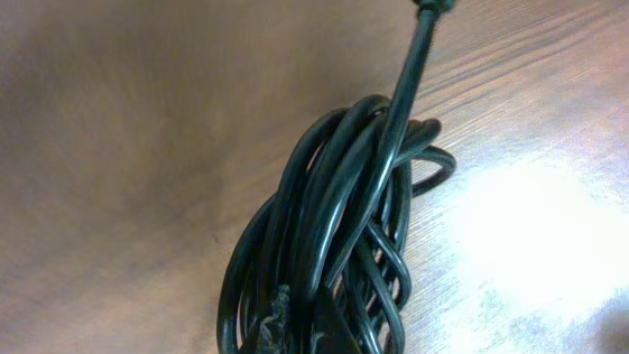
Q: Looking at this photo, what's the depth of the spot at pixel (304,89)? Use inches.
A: The spot at pixel (304,89) sits about 10.3 inches away.
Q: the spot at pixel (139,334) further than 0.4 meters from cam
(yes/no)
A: No
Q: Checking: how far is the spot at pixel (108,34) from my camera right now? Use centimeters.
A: Depth: 23.4 centimeters.
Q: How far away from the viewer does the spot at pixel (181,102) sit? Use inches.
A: I'd estimate 9.6 inches.
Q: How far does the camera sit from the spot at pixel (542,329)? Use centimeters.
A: Around 29.9 centimeters.
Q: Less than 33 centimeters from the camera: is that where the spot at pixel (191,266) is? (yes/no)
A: Yes
